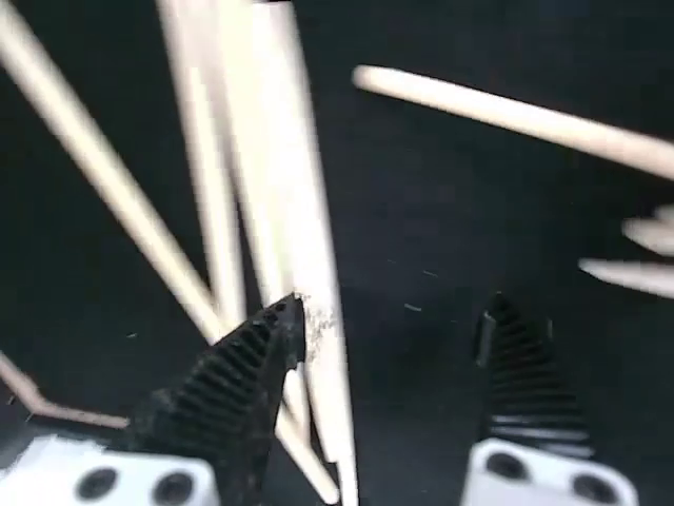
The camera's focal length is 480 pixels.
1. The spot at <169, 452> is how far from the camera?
3.3 in
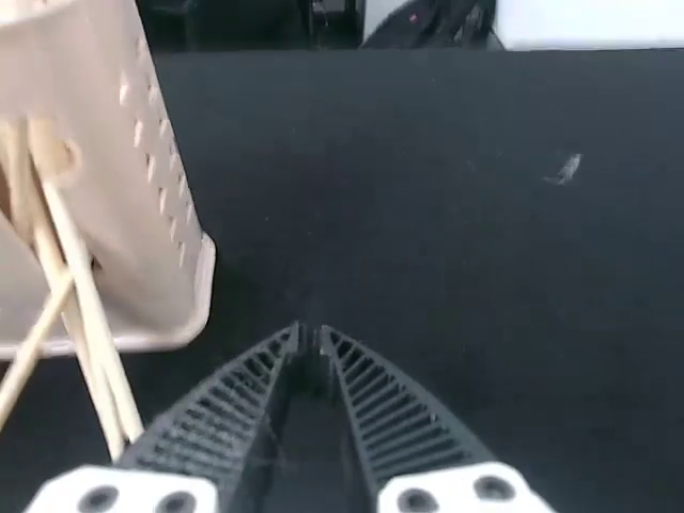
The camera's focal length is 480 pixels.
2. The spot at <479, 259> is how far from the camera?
9.6 in
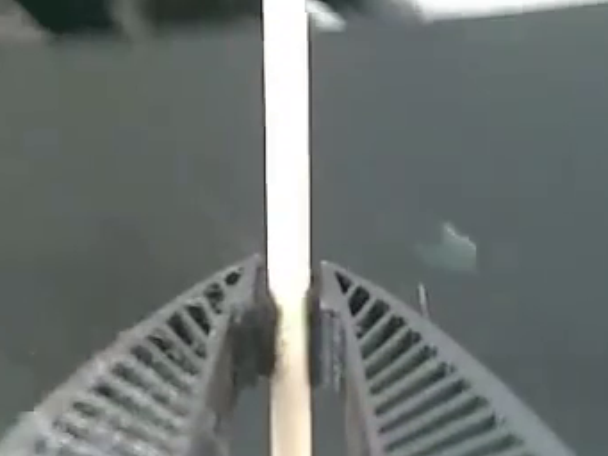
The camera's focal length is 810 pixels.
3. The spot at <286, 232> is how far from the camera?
5.1 in
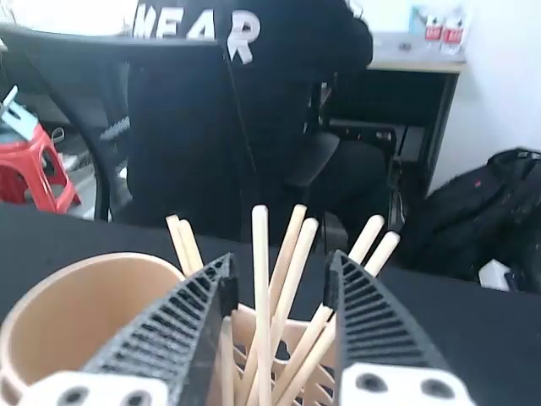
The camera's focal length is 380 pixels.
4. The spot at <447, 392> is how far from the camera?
2.9 in
